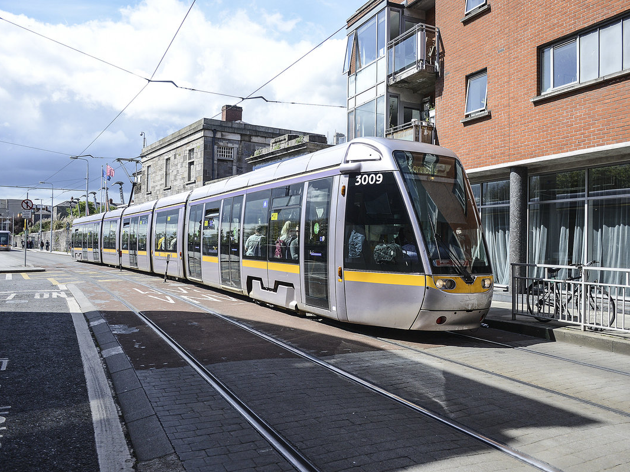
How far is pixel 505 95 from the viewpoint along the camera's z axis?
13.8 meters

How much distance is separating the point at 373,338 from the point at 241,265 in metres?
4.98

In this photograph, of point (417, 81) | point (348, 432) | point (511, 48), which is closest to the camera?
point (348, 432)

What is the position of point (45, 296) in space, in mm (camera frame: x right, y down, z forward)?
(-6971, 1564, 13430)

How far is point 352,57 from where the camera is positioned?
1998 centimetres

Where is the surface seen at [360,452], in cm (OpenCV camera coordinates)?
(34, 163, 388)

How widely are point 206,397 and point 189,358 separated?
175cm

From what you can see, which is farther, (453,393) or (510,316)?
(510,316)

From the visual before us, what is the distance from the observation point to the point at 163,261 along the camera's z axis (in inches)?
754

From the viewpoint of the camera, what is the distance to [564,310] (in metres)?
9.00

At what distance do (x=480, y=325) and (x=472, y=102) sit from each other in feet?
29.1

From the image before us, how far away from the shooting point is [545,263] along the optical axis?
44.0 ft

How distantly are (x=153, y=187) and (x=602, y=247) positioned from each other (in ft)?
112

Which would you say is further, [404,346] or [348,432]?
[404,346]

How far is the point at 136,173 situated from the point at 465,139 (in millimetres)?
35883

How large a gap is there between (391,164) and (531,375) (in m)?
3.64

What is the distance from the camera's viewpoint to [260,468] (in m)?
3.60

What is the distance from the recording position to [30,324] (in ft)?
30.4

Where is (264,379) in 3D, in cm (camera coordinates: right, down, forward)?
(-58, 163, 588)

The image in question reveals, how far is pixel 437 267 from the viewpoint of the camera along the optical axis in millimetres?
7613

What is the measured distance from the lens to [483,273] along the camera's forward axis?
8092mm

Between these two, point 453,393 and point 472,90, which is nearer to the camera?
point 453,393

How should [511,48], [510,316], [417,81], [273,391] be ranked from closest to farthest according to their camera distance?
[273,391] < [510,316] < [511,48] < [417,81]
